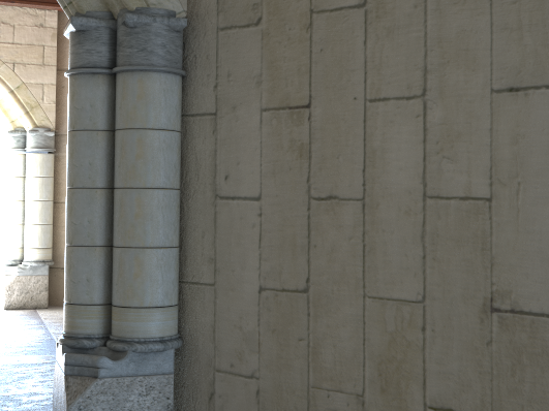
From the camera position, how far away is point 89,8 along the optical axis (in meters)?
3.74

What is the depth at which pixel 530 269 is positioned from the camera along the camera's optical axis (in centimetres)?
271

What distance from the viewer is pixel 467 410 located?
2859 mm

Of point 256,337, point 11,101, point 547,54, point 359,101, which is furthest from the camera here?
point 11,101

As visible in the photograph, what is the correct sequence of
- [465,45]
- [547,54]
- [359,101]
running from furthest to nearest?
[359,101]
[465,45]
[547,54]

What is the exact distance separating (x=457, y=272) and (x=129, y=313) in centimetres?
137

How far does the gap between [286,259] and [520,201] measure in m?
0.99

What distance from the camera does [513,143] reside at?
2.76m

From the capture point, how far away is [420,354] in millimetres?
2986

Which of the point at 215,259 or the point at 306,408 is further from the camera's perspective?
the point at 215,259

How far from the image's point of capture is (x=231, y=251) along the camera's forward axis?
11.8ft

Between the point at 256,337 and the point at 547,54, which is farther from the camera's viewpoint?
the point at 256,337

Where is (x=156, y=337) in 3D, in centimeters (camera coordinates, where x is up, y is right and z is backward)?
(-51, -45, -363)

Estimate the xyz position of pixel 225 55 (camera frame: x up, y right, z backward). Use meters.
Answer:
(0.60, -0.19, -3.64)

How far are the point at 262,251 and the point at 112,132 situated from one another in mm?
807

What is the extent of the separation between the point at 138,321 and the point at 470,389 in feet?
4.54

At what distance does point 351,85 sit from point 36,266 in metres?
6.55

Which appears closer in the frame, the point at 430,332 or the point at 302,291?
the point at 430,332

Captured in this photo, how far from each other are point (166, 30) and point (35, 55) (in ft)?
19.3

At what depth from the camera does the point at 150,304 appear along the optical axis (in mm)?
3627

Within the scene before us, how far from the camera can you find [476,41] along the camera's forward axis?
112 inches

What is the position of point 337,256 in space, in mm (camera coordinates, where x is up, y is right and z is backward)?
(-181, 224, -3233)

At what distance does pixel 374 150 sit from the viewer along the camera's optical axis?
3125mm
